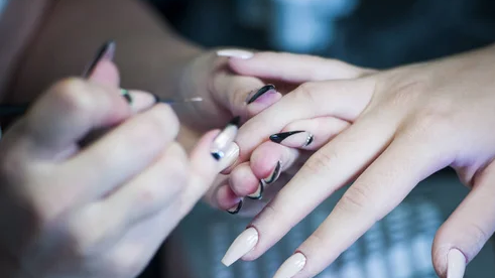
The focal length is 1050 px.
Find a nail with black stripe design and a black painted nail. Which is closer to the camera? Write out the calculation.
Nail with black stripe design: at (293, 138), depth: about 46.9 cm
Black painted nail: at (100, 55), depth: about 40.6 cm
Compare the depths: 40.6 < 46.9
Answer: black painted nail
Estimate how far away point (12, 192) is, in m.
0.35
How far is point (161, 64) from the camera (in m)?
0.56
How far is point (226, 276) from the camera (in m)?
0.49
